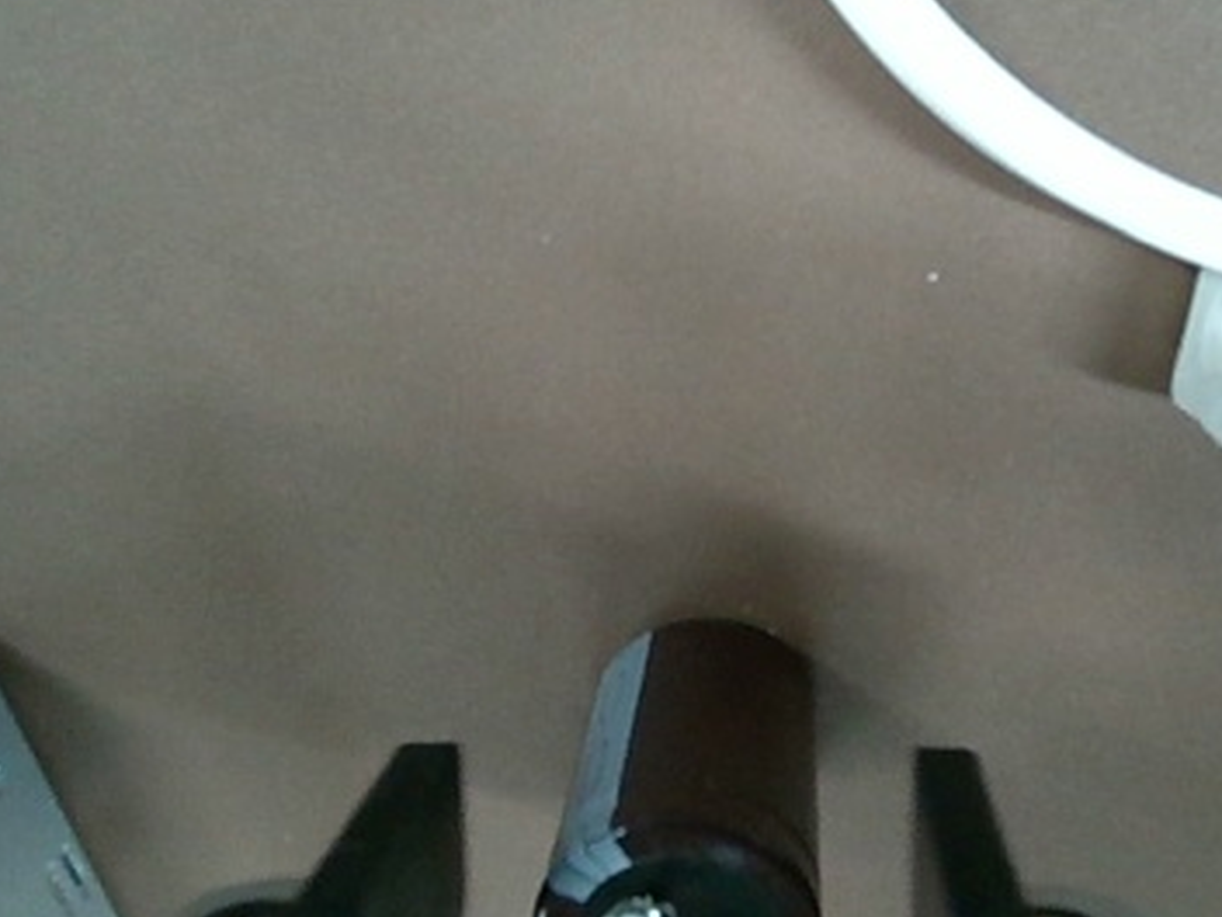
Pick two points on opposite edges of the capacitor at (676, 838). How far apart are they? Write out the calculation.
Physical size ~ 2.6 cm
Opposite edges: (560, 838), (814, 838)
Size in the image = 814 - 560 = 254 px
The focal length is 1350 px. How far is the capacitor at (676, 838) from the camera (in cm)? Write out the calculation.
Depth = focal length * physical size / size in the image = 1350 * 2.6 / 254 = 13.8 cm
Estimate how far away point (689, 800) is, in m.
0.138
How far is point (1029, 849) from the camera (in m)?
0.184
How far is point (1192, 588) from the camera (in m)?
0.173
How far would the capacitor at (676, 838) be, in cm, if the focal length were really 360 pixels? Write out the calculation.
Depth = focal length * physical size / size in the image = 360 * 2.6 / 254 = 3.7 cm
